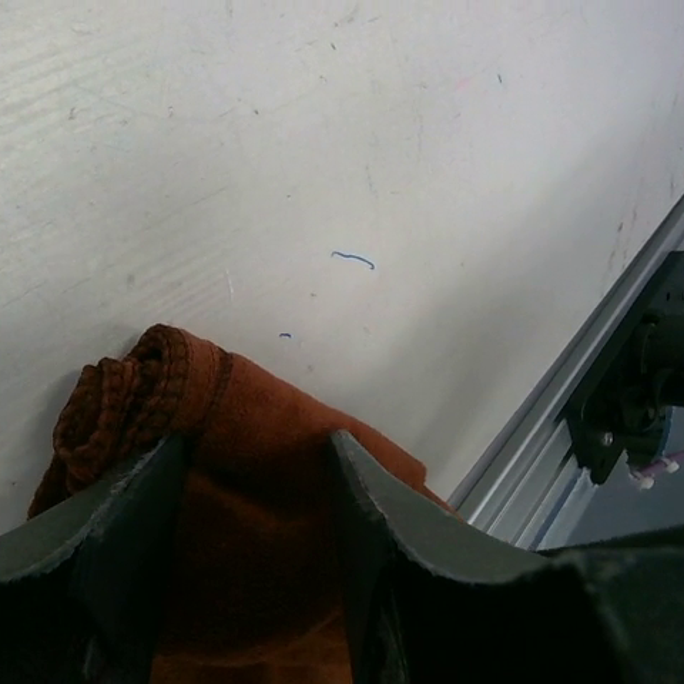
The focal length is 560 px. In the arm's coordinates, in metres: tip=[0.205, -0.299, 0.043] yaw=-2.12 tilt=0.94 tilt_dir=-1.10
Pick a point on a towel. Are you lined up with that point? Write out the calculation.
Towel: pixel (254, 602)
Going straight down, the gripper lands at: (252, 437)
Offset right in the image ~ -0.005 m
Offset up in the image ~ -0.040 m
Image right, in the arm's axes = (cos(yaw), sin(yaw)) = (cos(-2.12), sin(-2.12)) = (-0.522, -0.853)
Image up, in the arm's axes = (-sin(yaw), cos(yaw)) = (0.853, -0.522)
Move = offset right * image right + offset up * image up = -0.005 * (-0.522, -0.853) + (-0.040) * (0.853, -0.522) = (-0.032, 0.025) m
Target = tip + move = (0.205, -0.299) + (-0.032, 0.025) = (0.173, -0.274) m
Length of the move = sqrt((-0.032)**2 + 0.025**2) = 0.041 m
Lined up (within 0.02 m)? 0.041 >= 0.02, so no
